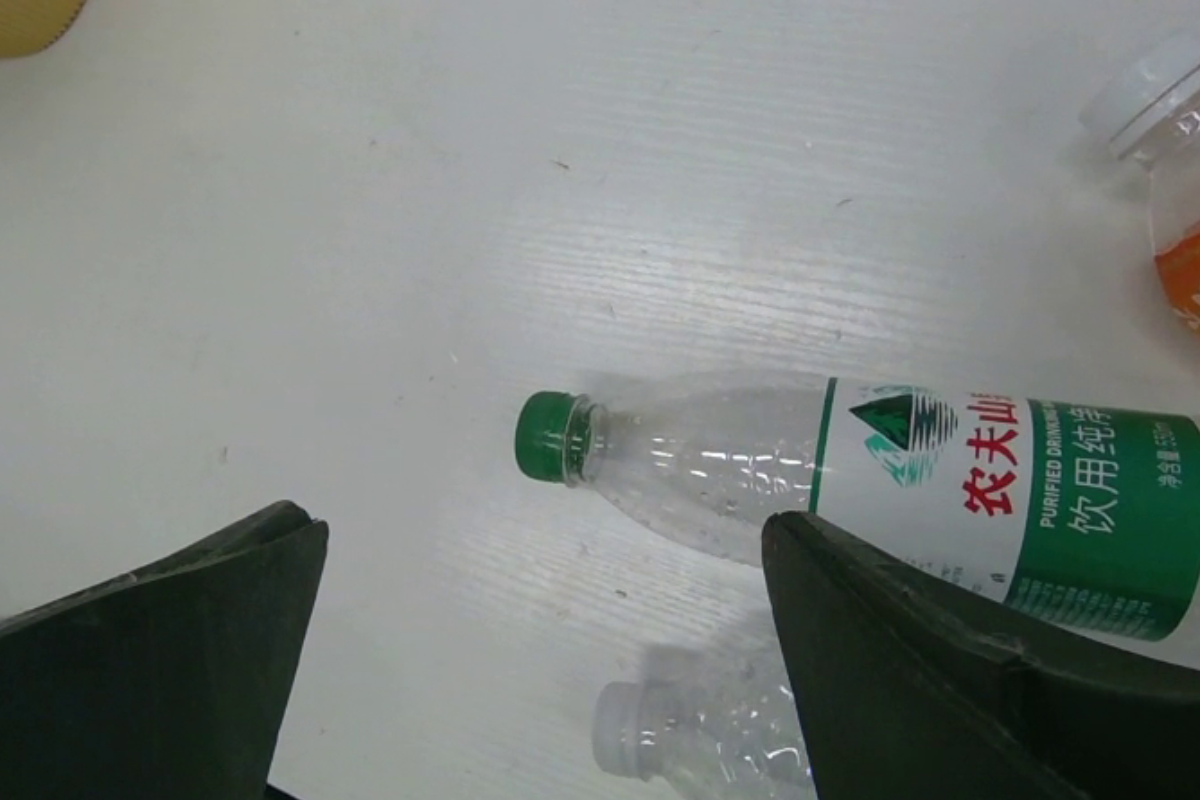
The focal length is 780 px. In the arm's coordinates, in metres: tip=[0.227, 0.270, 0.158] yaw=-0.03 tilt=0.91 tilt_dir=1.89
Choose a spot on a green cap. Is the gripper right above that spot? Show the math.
Green cap: at (550, 423)
Where the gripper would land: (680, 476)
Error right in the picture ≈ -0.044 m
Error up in the picture ≈ 0.016 m
Picture right, in the arm's axes = (cos(yaw), sin(yaw)) = (cos(-0.03), sin(-0.03)) = (1.000, -0.030)
Picture up, in the arm's axes = (-sin(yaw), cos(yaw)) = (0.030, 1.000)
Move = error right * picture right + error up * picture up = -0.044 * (1.000, -0.030) + 0.016 * (0.030, 1.000) = (-0.044, 0.017) m
Target = tip + move = (0.227, 0.270) + (-0.044, 0.017) = (0.183, 0.287) m
Distance to move = sqrt((-0.044)^2 + 0.017^2) = 0.047 m
Lined up (within 0.02 m)? 0.047 >= 0.02, so no
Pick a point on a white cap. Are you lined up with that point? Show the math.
White cap: at (1175, 71)
Where the gripper would land: (680, 476)
Error right in the picture ≈ 0.128 m
Error up in the picture ≈ 0.110 m
Picture right, in the arm's axes = (cos(yaw), sin(yaw)) = (cos(-0.03), sin(-0.03)) = (1.000, -0.030)
Picture up, in the arm's axes = (-sin(yaw), cos(yaw)) = (0.030, 1.000)
Move = error right * picture right + error up * picture up = 0.128 * (1.000, -0.030) + 0.110 * (0.030, 1.000) = (0.131, 0.106) m
Target = tip + move = (0.227, 0.270) + (0.131, 0.106) = (0.358, 0.376) m
Distance to move = sqrt(0.131^2 + 0.106^2) = 0.169 m
Lined up (within 0.02 m)? 0.169 >= 0.02, so no
